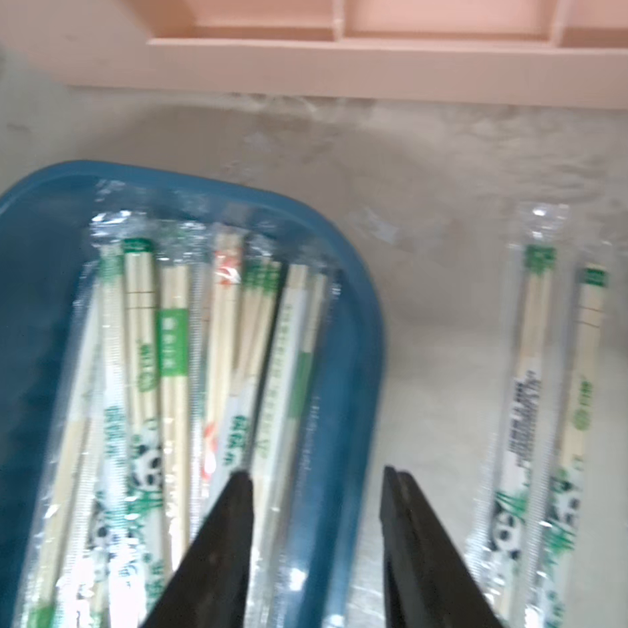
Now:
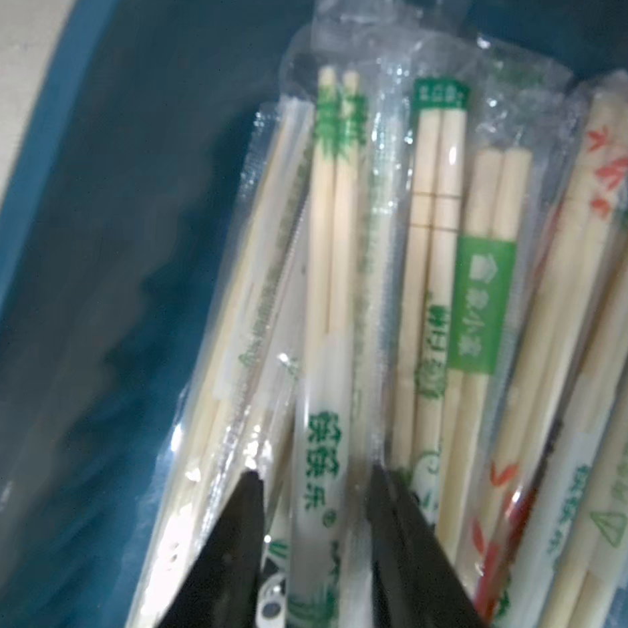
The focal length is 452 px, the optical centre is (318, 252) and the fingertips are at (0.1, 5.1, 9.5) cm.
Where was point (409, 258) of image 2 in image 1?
[129, 324]
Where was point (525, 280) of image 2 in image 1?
[201, 325]
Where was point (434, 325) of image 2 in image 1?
[143, 355]
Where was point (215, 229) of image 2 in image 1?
[68, 331]
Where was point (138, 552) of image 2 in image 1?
[38, 528]
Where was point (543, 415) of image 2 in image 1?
[221, 392]
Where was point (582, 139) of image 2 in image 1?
[216, 253]
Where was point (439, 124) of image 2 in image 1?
[136, 259]
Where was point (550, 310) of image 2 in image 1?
[214, 338]
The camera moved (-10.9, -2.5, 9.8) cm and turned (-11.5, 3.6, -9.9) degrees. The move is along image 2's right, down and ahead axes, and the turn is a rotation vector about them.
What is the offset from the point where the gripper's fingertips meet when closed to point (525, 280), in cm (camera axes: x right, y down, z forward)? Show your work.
Same point in image 1: (201, 325)
Lens distortion: small
Corrected for the turn = (201, 325) rotated by (11.5, -3.6, 9.9) degrees = (168, 211)
Parallax in x = 168 - 525 = -357 px
Pixels from centre = 168 - 318 = -150 px
Depth = (focal length * move right - pixels from centre * move ahead) / parallax = (452 * (-10.9) - (-150) * 9.8) / (-357) = (-4926.8 - (-1470)) / (-357) = -3456.8 / (-357) = 9.7 cm
Right of the camera = (x - centre x) * depth / focal length = (525 - 318) * 9.7 / 452 = 4.4 cm
Down from the camera = (y - centre y) * depth / focal length = (280 - 252) * 9.7 / 452 = 0.6 cm
From the fingertips = (right, down, depth) - fingertips = (4.4, 0.6, 9.7) - (0.1, 5.1, 9.5) = (4.3, -4.5, 0.2) cm
Between the fingers? no
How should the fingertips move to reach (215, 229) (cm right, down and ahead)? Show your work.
Same point in image 1: (68, 331)
Lens distortion: small
Corrected for the turn = (68, 331) rotated by (11.5, -3.6, 9.9) degrees = (29, 193)
Parallax in x = 29 - 215 = -186 px
Pixels from centre = 29 - 318 = -289 px
Depth = (focal length * move right - pixels from centre * move ahead) / parallax = (452 * (-10.9) - (-289) * 9.8) / (-186) = (-4926.8 - (-2832.2)) / (-186) = -2094.6 / (-186) = 11.3 cm
Right of the camera = (x - centre x) * depth / focal length = (215 - 318) * 11.3 / 452 = -2.6 cm
Down from the camera = (y - centre y) * depth / focal length = (229 - 252) * 11.3 / 452 = -0.6 cm
From the fingertips = (right, down, depth) - fingertips = (-2.6, -0.6, 11.3) - (0.1, 5.1, 9.5) = (-2.7, -5.7, 1.8) cm
Between the fingers? no
